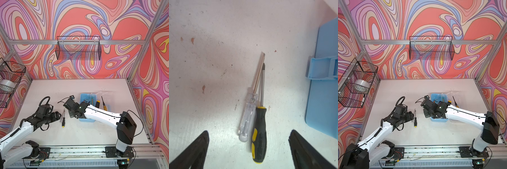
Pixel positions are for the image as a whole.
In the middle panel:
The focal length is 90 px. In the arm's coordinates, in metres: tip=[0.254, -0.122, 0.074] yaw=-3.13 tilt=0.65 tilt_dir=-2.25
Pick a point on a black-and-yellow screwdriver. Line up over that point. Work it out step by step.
Black-and-yellow screwdriver: pixel (261, 115)
Where the gripper would land: (229, 117)
Gap right in the image: about 0.051 m
Gap up in the image: about 0.000 m
Image right, in the arm's axes = (cos(yaw), sin(yaw)) = (cos(-3.13), sin(-3.13)) = (-1.000, -0.012)
Image up, in the arm's axes = (-sin(yaw), cos(yaw)) = (0.012, -1.000)
Move = gap right * image right + gap up * image up = 0.051 * (-1.000, -0.012) + 0.000 * (0.012, -1.000) = (-0.051, -0.001) m
Target = tip + move = (0.254, -0.122) + (-0.051, -0.001) = (0.203, -0.123) m
Distance to move = sqrt((-0.051)^2 + (-0.001)^2) = 0.051 m
Lined up before moving (within 0.02 m)? 0.051 >= 0.02, so no
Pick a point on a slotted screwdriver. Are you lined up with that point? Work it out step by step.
Slotted screwdriver: pixel (247, 118)
Where the gripper would land: (229, 117)
Gap right in the image: about 0.029 m
Gap up in the image: about -0.002 m
Image right, in the arm's axes = (cos(yaw), sin(yaw)) = (cos(-3.13), sin(-3.13)) = (-1.000, -0.012)
Image up, in the arm's axes = (-sin(yaw), cos(yaw)) = (0.012, -1.000)
Move = gap right * image right + gap up * image up = 0.029 * (-1.000, -0.012) + (-0.002) * (0.012, -1.000) = (-0.029, 0.002) m
Target = tip + move = (0.254, -0.122) + (-0.029, 0.002) = (0.225, -0.120) m
Distance to move = sqrt((-0.029)^2 + 0.002^2) = 0.029 m
Lined up (within 0.02 m)? 0.029 >= 0.02, so no
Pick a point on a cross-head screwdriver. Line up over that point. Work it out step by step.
Cross-head screwdriver: pixel (259, 134)
Where the gripper would land: (229, 117)
Gap right in the image: about 0.046 m
Gap up in the image: about -0.028 m
Image right, in the arm's axes = (cos(yaw), sin(yaw)) = (cos(-3.13), sin(-3.13)) = (-1.000, -0.012)
Image up, in the arm's axes = (-sin(yaw), cos(yaw)) = (0.012, -1.000)
Move = gap right * image right + gap up * image up = 0.046 * (-1.000, -0.012) + (-0.028) * (0.012, -1.000) = (-0.046, 0.027) m
Target = tip + move = (0.254, -0.122) + (-0.046, 0.027) = (0.208, -0.095) m
Distance to move = sqrt((-0.046)^2 + 0.027^2) = 0.053 m
Lined up before moving (within 0.02 m)? 0.053 >= 0.02, so no
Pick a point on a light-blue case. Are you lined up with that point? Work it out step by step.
Light-blue case: pixel (331, 95)
Where the gripper would land: (229, 117)
Gap right in the image: about 0.193 m
Gap up in the image: about 0.029 m
Image right, in the arm's axes = (cos(yaw), sin(yaw)) = (cos(-3.13), sin(-3.13)) = (-1.000, -0.012)
Image up, in the arm's axes = (-sin(yaw), cos(yaw)) = (0.012, -1.000)
Move = gap right * image right + gap up * image up = 0.193 * (-1.000, -0.012) + 0.029 * (0.012, -1.000) = (-0.193, -0.031) m
Target = tip + move = (0.254, -0.122) + (-0.193, -0.031) = (0.061, -0.153) m
Distance to move = sqrt((-0.193)^2 + (-0.031)^2) = 0.195 m
Lined up (within 0.02 m)? 0.195 >= 0.02, so no
